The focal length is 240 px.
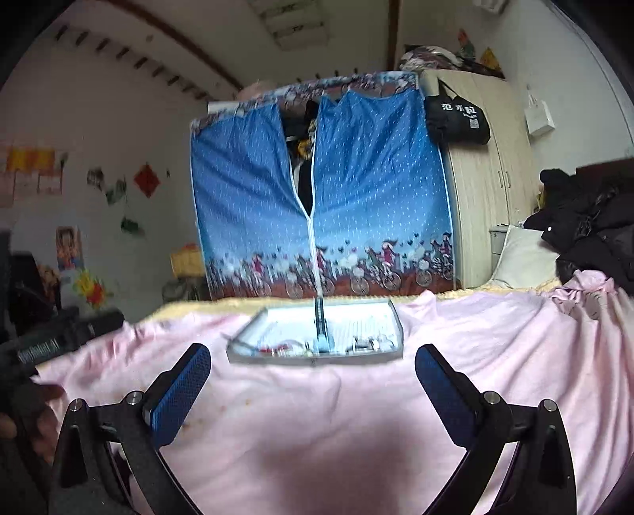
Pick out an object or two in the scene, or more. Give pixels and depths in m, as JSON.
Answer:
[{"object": "pink bedsheet", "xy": [317, 428], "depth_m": 0.243}, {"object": "tray", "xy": [317, 357], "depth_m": 0.414}]

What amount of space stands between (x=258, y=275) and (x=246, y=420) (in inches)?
47.36

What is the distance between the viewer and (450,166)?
1.12 m

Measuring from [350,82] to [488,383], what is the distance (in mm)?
1568

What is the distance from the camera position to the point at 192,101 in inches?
107.19

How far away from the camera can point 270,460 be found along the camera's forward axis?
0.20m

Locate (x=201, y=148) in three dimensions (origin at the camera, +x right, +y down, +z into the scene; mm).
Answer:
(-771, -873, 1381)

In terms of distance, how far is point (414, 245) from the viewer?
119.5cm

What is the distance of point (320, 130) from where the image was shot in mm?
1183

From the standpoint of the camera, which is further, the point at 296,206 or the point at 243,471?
the point at 296,206

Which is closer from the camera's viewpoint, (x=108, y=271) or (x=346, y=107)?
(x=346, y=107)

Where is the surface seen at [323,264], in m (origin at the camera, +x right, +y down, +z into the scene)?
(0.054, -0.064, 1.309)

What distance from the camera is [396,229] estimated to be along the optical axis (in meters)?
1.19

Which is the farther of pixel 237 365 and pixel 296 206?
pixel 296 206

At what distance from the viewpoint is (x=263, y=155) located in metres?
1.27

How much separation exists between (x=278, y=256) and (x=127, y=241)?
1.79 m

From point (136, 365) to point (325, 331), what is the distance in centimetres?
40.6

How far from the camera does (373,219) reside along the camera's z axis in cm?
120.7
